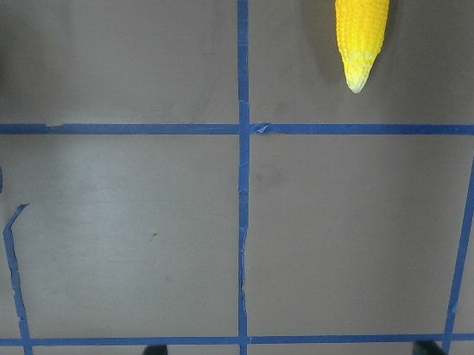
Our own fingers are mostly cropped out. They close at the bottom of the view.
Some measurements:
Prompt: Give me the in-plane correction for aiming the gripper at the corn at (x=361, y=19). A rough figure will do.
Response: Right by 70 millimeters, then up by 193 millimeters.

Prompt: How far forward, along the gripper's axis, is the corn at (x=361, y=19) from the tips of the jaws? A rough figure will do.
Response: 186 millimeters.

